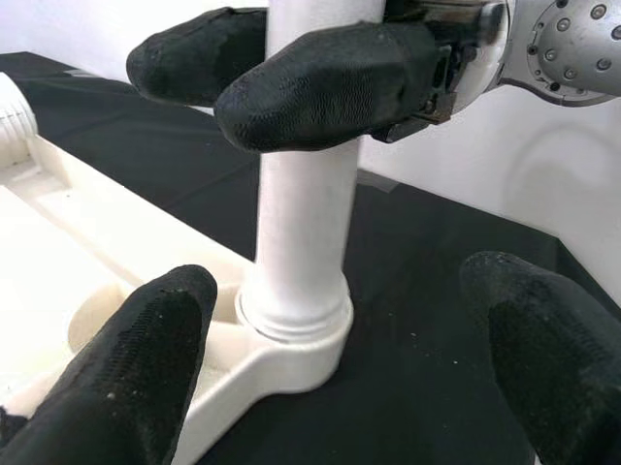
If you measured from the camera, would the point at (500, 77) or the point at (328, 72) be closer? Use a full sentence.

Of the point at (500, 77) and the point at (328, 72), the lower depth value goes to the point at (328, 72).

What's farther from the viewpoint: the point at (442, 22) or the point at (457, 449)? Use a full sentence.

Between the point at (442, 22) and the point at (457, 449), the more distant from the lens is the point at (457, 449).

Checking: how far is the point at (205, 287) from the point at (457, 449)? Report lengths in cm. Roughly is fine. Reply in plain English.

Straight-line distance, the point at (205, 287) to the point at (457, 449): 19 cm.

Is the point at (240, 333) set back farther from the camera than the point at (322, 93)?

yes

